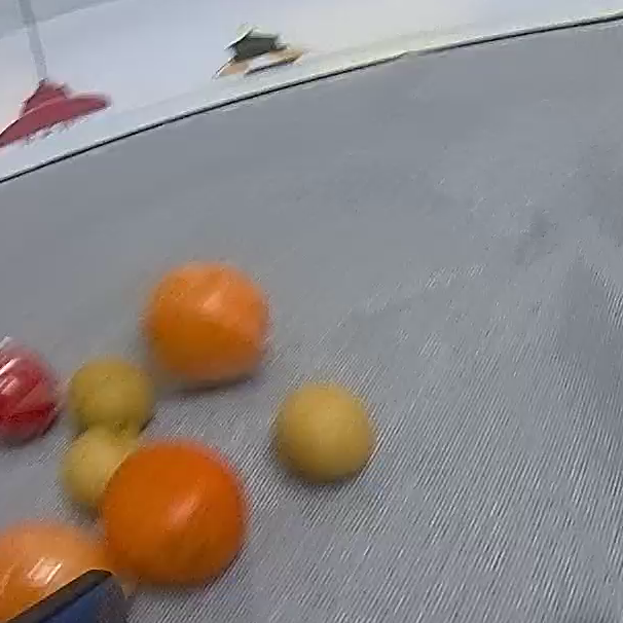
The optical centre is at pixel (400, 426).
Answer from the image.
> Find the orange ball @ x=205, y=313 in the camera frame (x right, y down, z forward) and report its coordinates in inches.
-2.0, -1.1, 8.7
